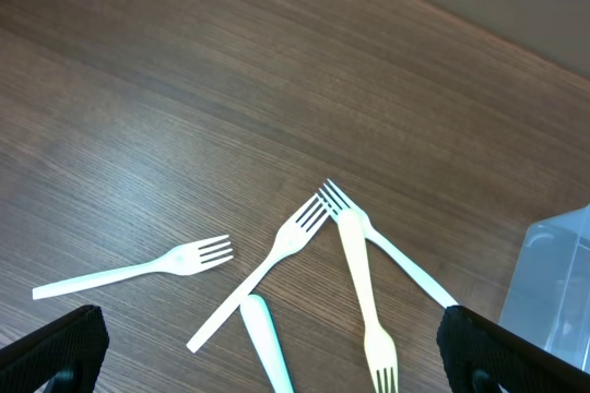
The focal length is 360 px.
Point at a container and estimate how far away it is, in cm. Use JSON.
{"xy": [563, 311], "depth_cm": 26.2}
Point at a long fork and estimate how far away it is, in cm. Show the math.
Pixel: (301, 227)
Edge pixels: (192, 336), (323, 205)
Apparent span = √((323 - 192)² + (336 - 205)²) = 185 px
Real span ≈ 16.2 cm
Distance from the camera = focal length × real span / apparent span = 360 × 16.2 / 185 = 31.5 cm
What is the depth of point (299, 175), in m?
0.34
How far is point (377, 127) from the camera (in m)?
0.37
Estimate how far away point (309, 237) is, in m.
0.32
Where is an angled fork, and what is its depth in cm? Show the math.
Pixel: (189, 260)
Edge pixels: (33, 298), (231, 248)
Apparent span = √((231 - 33)² + (298 - 248)²) = 204 px
Real span ≈ 16.8 cm
Distance from the camera = focal length × real span / apparent span = 360 × 16.8 / 204 = 29.6 cm
